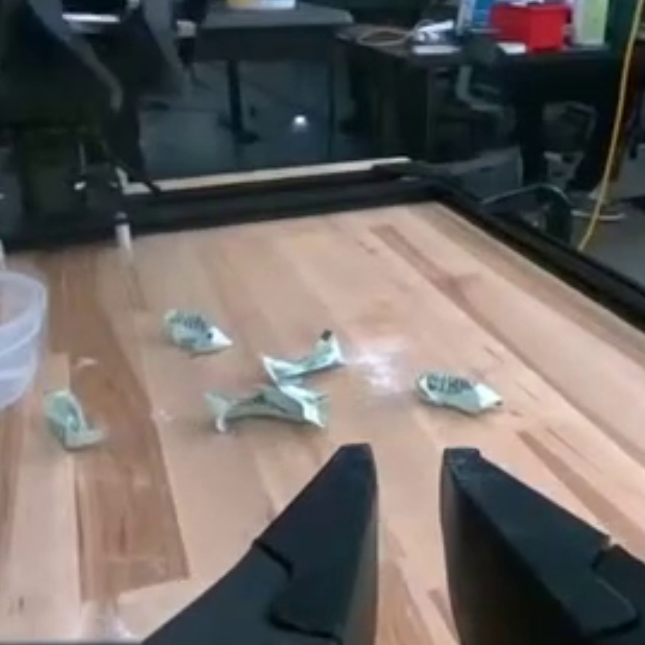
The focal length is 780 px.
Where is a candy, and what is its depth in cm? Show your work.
Position in the image: (444, 389)
Opposite edges: (418, 382), (500, 404)
Apparent size = sqrt((500 - 418)**2 + (404 - 382)**2) = 85 px
True size ~ 4.7 cm
Distance from the camera = focal length * true size / apparent size = 780 * 4.7 / 85 = 43.1 cm
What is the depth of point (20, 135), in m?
0.647
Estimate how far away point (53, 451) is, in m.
0.402
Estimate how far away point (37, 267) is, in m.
0.637
